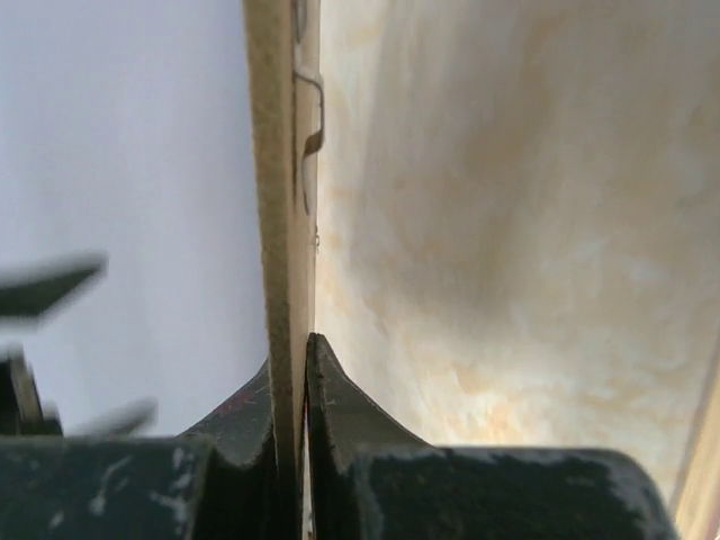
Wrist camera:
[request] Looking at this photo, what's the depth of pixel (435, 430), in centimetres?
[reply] 44.6 centimetres
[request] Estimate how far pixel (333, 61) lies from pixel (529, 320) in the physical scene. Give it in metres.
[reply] 0.298 metres
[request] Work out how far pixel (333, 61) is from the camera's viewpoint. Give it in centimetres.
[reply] 46.3 centimetres
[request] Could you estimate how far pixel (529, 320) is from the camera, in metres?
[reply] 0.340 metres
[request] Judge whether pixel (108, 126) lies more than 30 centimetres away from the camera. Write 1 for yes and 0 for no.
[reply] 1
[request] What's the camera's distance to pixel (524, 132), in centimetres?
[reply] 31.4 centimetres
